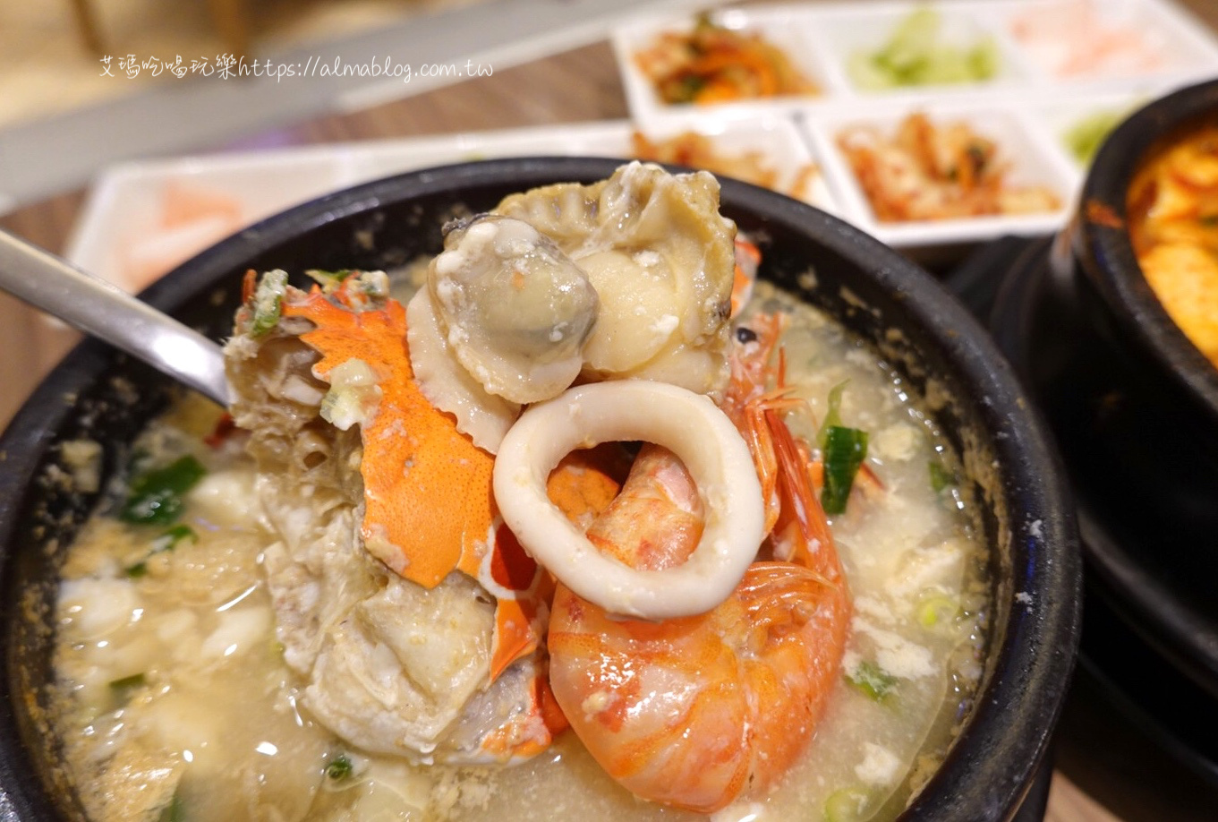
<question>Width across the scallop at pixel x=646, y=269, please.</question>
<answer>3.8 cm</answer>
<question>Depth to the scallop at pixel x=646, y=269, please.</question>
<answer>17.7 cm</answer>
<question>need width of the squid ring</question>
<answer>4.2 cm</answer>
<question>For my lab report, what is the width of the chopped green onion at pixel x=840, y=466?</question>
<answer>0.7 cm</answer>
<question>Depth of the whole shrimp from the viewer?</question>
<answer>17.2 cm</answer>
